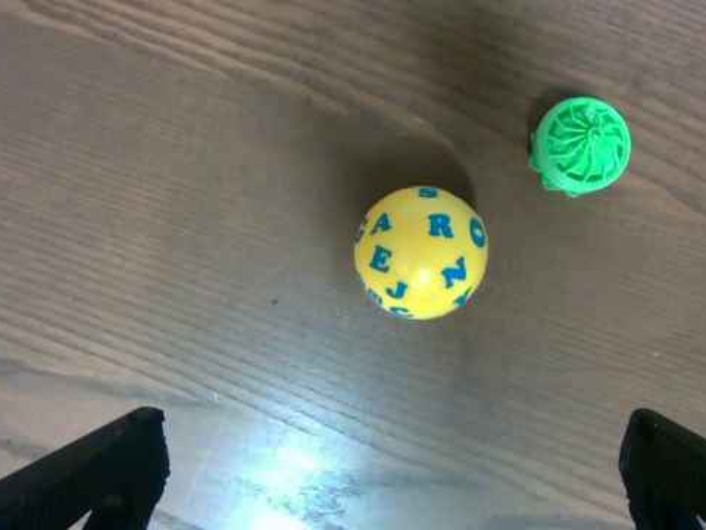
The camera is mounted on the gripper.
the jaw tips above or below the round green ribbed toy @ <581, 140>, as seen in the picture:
below
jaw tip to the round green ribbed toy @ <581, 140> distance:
21.6 cm
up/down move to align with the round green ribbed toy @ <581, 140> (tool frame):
up: 2.0 cm
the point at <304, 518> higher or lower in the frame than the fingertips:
lower
